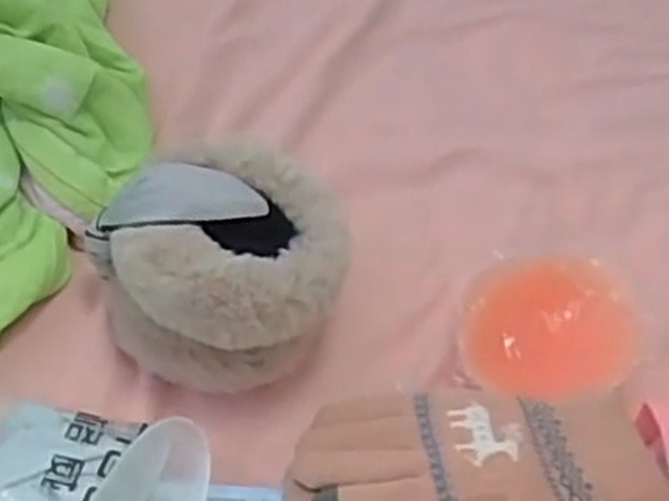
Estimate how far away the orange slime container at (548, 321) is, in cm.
60.2
